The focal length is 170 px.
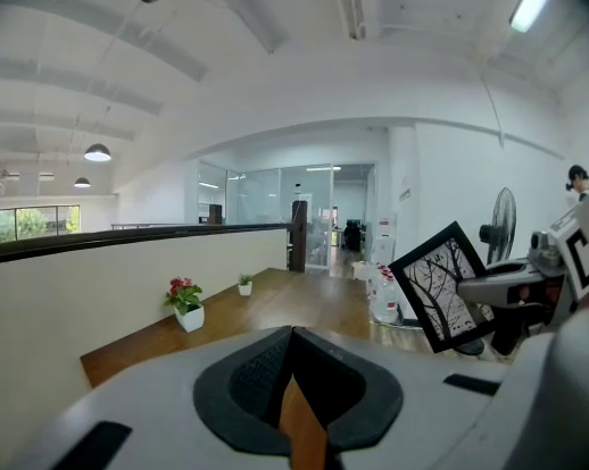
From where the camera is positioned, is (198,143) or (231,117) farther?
(198,143)

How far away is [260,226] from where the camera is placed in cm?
103.4

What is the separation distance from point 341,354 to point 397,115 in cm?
210.4

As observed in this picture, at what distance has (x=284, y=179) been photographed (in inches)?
157.28

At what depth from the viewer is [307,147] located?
343.5 cm

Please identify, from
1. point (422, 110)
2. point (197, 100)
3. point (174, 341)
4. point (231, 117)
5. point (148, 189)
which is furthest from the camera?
point (148, 189)

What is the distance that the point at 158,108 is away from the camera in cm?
259.2

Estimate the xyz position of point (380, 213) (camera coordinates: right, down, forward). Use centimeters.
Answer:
(135.4, -34.1, 255.1)

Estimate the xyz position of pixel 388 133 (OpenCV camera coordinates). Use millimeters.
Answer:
(1774, -1941, 2781)

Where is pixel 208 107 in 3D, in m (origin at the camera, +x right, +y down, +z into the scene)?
(-1.405, -2.157, 2.310)

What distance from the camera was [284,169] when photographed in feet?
12.964

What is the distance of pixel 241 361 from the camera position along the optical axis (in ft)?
0.201

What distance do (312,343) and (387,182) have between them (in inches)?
137.63

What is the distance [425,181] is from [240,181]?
4128 mm

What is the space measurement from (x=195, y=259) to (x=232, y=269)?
0.730ft

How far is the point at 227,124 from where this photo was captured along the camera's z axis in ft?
7.196

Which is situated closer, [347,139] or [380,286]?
[380,286]

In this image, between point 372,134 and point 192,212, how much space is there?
12.697 ft

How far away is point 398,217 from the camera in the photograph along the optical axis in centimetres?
223.3

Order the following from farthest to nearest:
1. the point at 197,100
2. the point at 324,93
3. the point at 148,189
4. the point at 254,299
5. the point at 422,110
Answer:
1. the point at 148,189
2. the point at 197,100
3. the point at 324,93
4. the point at 422,110
5. the point at 254,299

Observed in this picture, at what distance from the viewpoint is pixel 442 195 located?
1.307m

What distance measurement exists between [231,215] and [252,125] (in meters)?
2.531

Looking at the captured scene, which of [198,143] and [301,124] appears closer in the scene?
[301,124]
